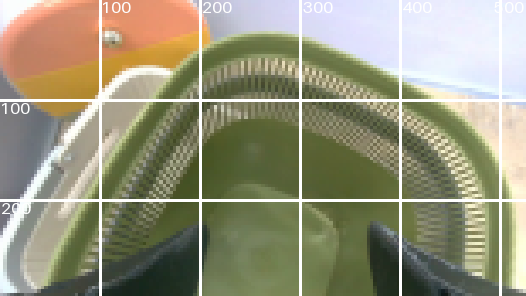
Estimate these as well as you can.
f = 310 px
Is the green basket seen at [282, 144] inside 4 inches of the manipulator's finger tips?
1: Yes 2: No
2
